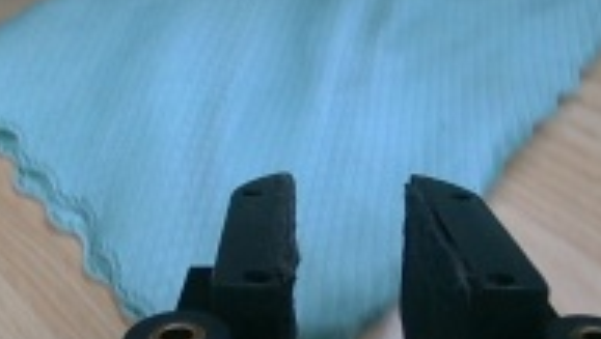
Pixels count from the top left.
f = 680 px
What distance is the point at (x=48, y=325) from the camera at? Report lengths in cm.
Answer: 12.8
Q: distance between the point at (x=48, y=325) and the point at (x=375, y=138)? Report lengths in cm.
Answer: 8.3
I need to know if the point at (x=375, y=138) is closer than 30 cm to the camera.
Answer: yes
